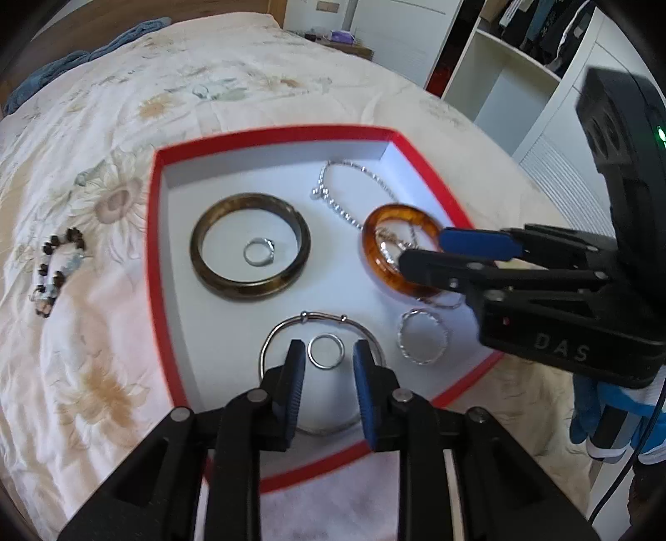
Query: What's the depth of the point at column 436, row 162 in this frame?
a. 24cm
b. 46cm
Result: a.
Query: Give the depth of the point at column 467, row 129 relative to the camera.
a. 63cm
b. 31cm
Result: b.
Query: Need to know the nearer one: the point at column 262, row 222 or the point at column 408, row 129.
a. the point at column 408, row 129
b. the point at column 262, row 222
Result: b.
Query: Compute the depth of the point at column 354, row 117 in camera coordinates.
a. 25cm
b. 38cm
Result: a.
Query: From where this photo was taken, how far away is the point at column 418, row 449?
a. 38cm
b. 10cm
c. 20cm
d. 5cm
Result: d.
